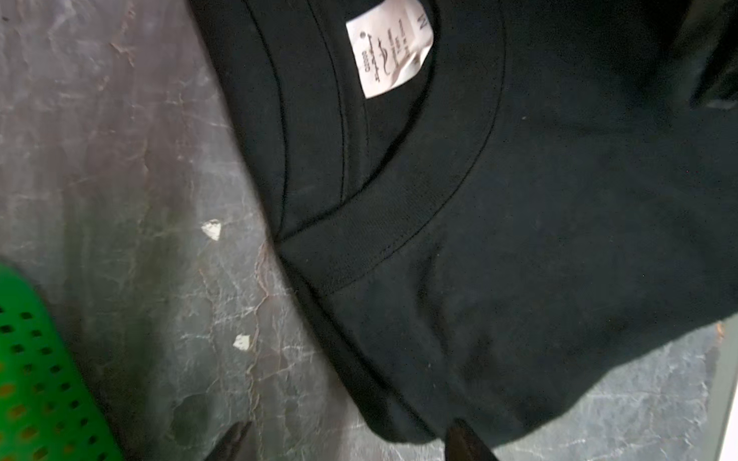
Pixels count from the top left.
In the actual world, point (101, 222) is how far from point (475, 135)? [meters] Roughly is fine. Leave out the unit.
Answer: 0.16
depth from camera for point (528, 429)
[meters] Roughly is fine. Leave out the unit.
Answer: 0.14
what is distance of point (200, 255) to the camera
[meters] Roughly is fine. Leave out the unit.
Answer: 0.14
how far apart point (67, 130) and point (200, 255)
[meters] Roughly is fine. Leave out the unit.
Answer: 0.08
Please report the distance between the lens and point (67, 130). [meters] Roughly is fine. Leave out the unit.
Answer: 0.14
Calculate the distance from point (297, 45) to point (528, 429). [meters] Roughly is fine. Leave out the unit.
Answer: 0.18
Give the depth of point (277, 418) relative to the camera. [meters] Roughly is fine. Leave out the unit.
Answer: 0.14
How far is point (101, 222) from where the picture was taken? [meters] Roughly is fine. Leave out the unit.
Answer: 0.14
